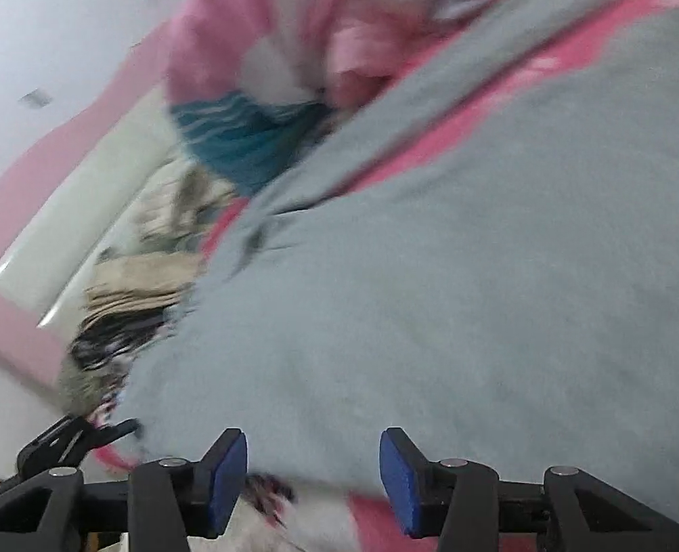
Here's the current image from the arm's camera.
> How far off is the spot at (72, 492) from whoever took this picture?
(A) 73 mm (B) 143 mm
A
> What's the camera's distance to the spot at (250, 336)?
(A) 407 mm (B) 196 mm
A
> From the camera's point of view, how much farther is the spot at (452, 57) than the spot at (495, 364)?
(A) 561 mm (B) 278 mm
B
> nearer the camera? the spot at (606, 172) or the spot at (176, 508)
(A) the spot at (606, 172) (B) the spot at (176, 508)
B
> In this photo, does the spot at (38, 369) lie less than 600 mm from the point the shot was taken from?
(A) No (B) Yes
A
